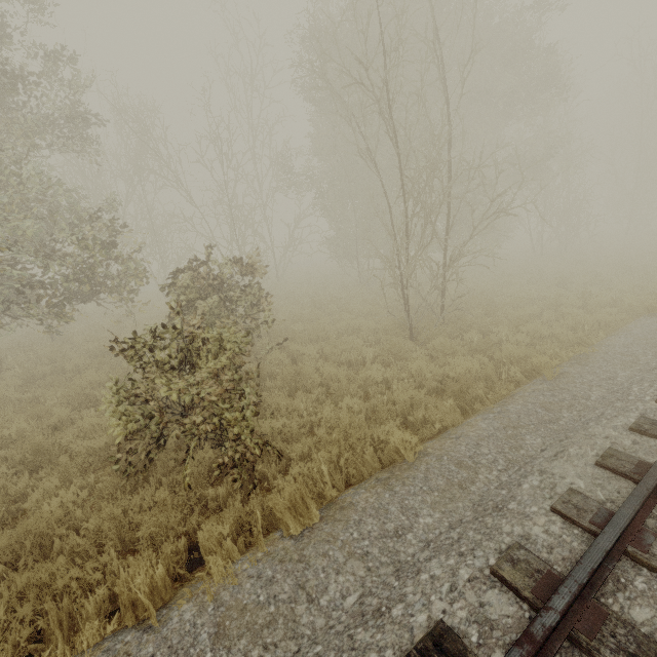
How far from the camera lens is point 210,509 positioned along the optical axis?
435cm

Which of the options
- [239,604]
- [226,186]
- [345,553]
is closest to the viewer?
[239,604]

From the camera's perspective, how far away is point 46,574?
127 inches

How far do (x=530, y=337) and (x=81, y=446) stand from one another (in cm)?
1002

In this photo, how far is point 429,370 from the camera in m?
7.15

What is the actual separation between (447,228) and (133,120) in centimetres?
1490

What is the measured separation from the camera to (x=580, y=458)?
3.80 metres

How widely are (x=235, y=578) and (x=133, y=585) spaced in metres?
1.07

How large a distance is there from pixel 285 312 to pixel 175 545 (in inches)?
430

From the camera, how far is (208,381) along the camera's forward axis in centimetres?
470

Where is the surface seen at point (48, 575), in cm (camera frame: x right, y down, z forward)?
(-307, 271, 360)

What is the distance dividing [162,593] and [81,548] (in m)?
1.53

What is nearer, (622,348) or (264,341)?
(622,348)

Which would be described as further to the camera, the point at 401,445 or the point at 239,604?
the point at 401,445

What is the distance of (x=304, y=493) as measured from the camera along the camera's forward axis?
372 cm

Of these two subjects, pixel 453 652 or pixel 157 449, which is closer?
pixel 453 652

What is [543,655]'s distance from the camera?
2.10 m

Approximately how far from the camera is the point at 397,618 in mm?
2465

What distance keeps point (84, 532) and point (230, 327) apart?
2869mm

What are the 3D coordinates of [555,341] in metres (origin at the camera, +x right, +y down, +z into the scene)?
(5.59, 0.32, 8.08)

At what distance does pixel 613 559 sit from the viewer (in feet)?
8.57

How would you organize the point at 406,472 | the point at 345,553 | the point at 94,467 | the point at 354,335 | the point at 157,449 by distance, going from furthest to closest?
the point at 354,335
the point at 94,467
the point at 157,449
the point at 406,472
the point at 345,553

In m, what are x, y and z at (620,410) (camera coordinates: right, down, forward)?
(4.10, 1.15, 4.62)
